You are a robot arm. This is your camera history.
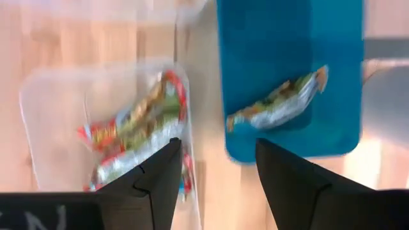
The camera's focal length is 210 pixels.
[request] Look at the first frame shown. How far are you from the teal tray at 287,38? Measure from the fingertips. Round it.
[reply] about 19 cm
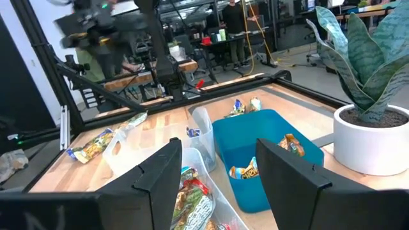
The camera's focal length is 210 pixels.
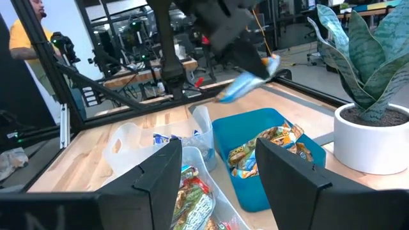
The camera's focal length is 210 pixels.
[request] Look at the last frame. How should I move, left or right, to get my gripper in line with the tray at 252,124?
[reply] right
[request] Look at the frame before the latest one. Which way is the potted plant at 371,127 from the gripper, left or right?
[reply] right
